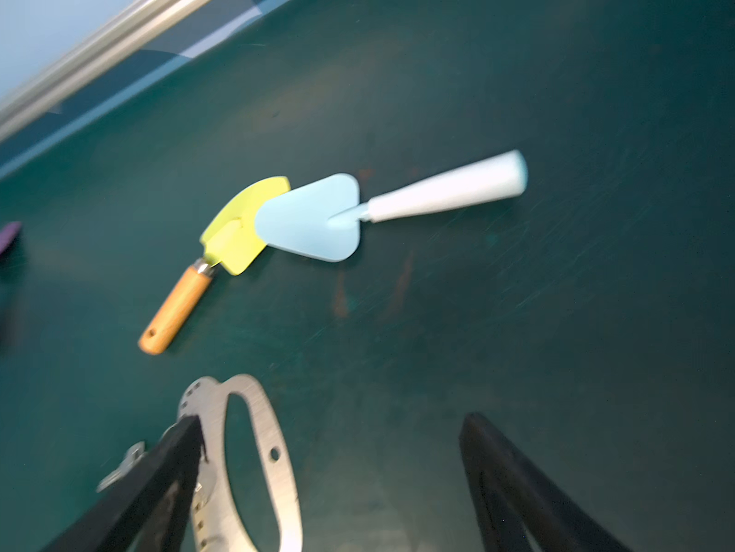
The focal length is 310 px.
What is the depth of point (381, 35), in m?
0.317
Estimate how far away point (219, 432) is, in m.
0.236
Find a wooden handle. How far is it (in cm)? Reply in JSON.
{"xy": [184, 296], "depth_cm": 27.3}
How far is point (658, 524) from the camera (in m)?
0.141
